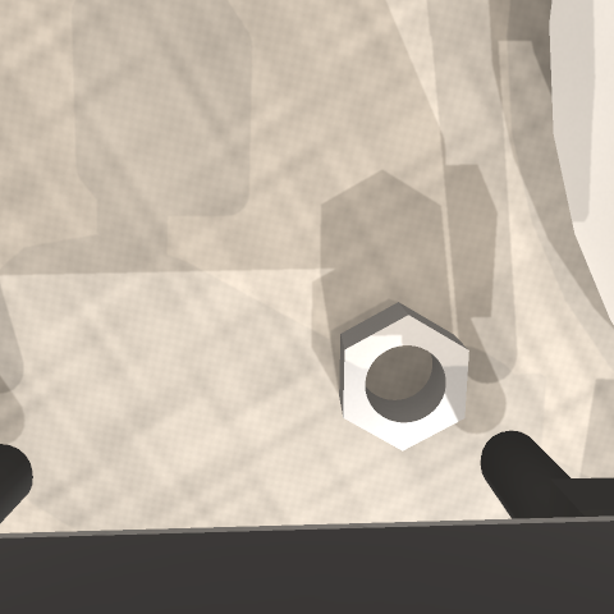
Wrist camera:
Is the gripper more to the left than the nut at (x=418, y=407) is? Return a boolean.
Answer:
true
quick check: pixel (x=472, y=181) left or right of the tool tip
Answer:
right
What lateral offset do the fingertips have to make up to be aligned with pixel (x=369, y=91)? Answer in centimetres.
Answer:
2.4 cm right
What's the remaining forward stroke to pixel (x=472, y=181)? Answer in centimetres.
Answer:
0.7 cm
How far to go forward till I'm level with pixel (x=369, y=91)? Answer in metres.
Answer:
0.006 m
